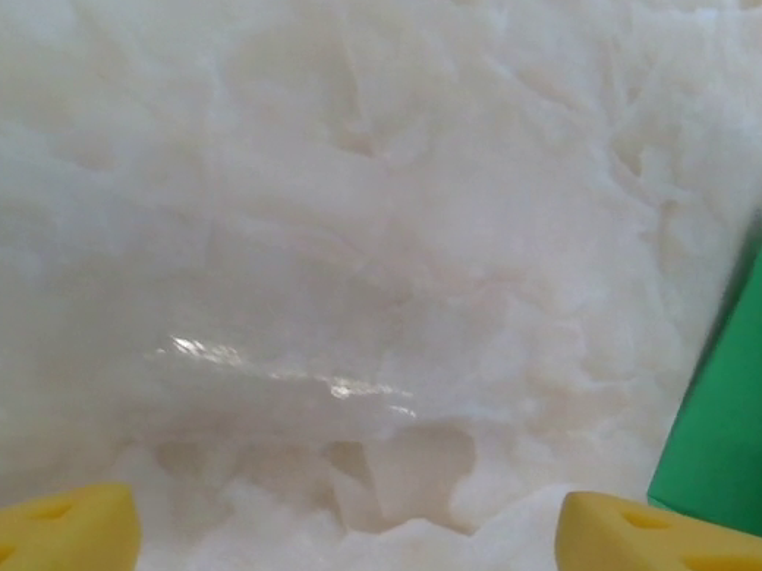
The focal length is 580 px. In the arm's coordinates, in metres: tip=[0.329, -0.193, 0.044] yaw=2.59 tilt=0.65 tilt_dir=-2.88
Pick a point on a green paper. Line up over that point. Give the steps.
Green paper: at (740, 467)
Going straight down, the gripper lands at: (281, 467)
Gap right in the picture ~ 0.147 m
Gap up in the picture ~ -0.016 m
Picture right, in the arm's axes = (cos(yaw), sin(yaw)) = (cos(2.59), sin(2.59)) = (-0.852, 0.524)
Picture up, in the arm's axes = (-sin(yaw), cos(yaw)) = (-0.524, -0.852)
Move = gap right * picture right + gap up * picture up = 0.147 * (-0.852, 0.524) + (-0.016) * (-0.524, -0.852) = (-0.117, 0.091) m
Target = tip + move = (0.329, -0.193) + (-0.117, 0.091) = (0.212, -0.102) m
Distance to move = sqrt((-0.117)**2 + 0.091**2) = 0.148 m
Lined up before moving (within 0.02 m)? 0.148 >= 0.02, so no
